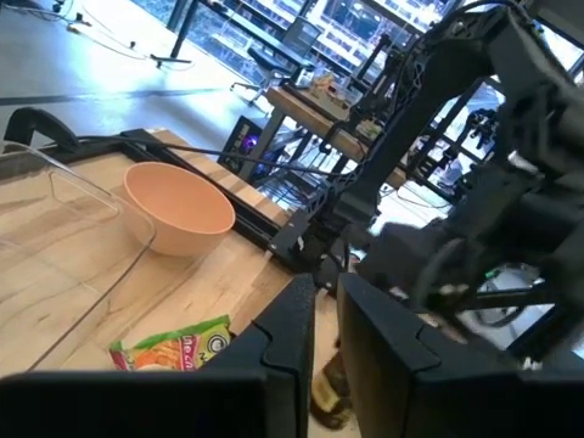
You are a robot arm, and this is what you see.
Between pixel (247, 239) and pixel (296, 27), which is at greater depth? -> pixel (296, 27)
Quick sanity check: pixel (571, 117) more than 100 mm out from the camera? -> yes
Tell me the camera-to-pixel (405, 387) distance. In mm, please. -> roughly 60 mm
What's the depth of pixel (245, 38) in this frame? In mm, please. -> roughly 4325 mm
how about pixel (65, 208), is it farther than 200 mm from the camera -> yes
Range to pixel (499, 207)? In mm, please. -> roughly 297 mm
